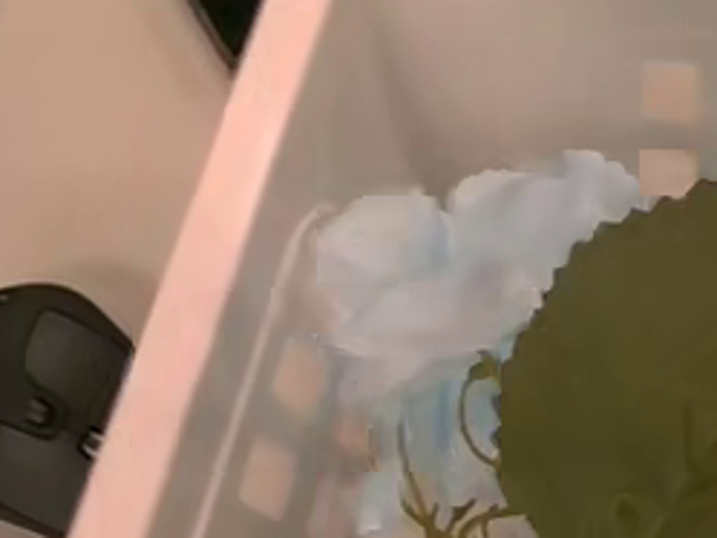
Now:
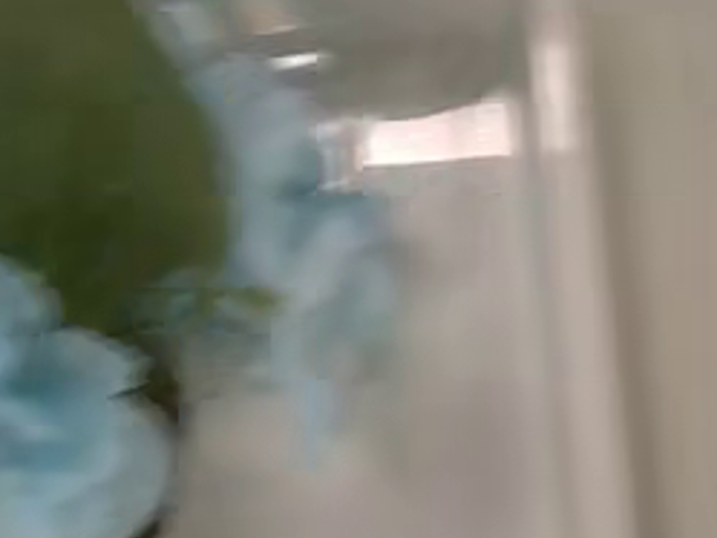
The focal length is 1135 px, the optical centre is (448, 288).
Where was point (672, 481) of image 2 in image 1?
out of view
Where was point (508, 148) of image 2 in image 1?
out of view
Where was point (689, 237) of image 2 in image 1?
out of view
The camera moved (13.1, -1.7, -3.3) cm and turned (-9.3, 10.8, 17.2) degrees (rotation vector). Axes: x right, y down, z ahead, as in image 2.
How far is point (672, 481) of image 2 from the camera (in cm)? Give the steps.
Match in image 1: out of view, so can't triangulate
Depth by eye ≈ 33.1 cm
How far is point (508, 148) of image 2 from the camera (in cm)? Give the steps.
Match in image 1: out of view, so can't triangulate
Depth by eye ≈ 34.4 cm
